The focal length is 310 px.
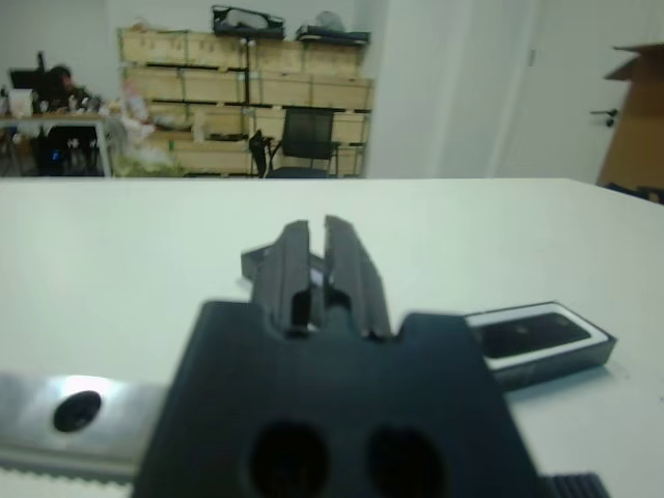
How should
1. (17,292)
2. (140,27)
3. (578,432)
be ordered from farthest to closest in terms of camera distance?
(140,27) > (17,292) > (578,432)

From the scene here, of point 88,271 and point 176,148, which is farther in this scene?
point 176,148

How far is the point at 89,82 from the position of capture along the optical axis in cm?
269.7

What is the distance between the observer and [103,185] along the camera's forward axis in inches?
20.54

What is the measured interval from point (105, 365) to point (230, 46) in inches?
115.21

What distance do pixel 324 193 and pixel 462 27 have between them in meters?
2.44

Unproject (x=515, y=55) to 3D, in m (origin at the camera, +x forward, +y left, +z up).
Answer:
(2.255, -1.483, 1.465)

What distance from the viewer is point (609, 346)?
19.3 cm

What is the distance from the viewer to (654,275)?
330 mm

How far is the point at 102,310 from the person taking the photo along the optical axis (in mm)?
233

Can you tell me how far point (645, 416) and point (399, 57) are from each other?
2.64 meters

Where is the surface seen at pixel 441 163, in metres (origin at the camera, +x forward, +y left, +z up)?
(2.568, -1.047, 0.738)

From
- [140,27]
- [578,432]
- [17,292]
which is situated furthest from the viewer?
[140,27]

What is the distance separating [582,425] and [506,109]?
114.15 inches

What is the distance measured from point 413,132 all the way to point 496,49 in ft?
2.63

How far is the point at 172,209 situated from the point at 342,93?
8.415 feet

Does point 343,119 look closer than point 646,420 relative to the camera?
No

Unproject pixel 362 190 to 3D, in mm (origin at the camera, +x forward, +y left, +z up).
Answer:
(588, -88, 117)

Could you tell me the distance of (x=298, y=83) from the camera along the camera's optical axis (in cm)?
259.8

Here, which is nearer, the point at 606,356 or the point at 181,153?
the point at 606,356

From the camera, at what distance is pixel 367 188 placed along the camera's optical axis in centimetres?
60.7

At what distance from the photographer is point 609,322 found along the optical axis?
24.9cm

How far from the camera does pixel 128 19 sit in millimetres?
2368
